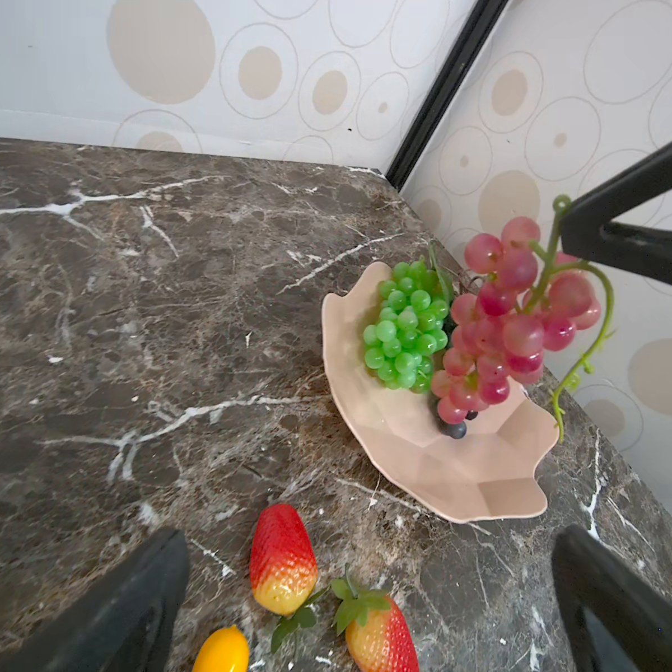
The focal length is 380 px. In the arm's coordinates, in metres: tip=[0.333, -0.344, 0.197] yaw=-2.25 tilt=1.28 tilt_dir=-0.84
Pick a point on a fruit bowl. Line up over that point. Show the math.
Fruit bowl: pixel (468, 477)
Going straight down, the gripper lands at: (223, 648)
Error right in the image ~ 0.187 m
Error up in the image ~ 0.122 m
Image right, in the arm's axes = (cos(yaw), sin(yaw)) = (cos(-2.25), sin(-2.25)) = (-0.628, -0.778)
Image up, in the arm's axes = (-sin(yaw), cos(yaw)) = (0.778, -0.628)
Move = error right * image right + error up * image up = 0.187 * (-0.628, -0.778) + 0.122 * (0.778, -0.628) = (-0.023, -0.222) m
Goal = tip + move = (0.333, -0.344) + (-0.023, -0.222) = (0.310, -0.566) m
Length of the move = sqrt((-0.023)**2 + (-0.222)**2) = 0.223 m
Already lined up (within 0.02 m)? 0.223 >= 0.02, so no
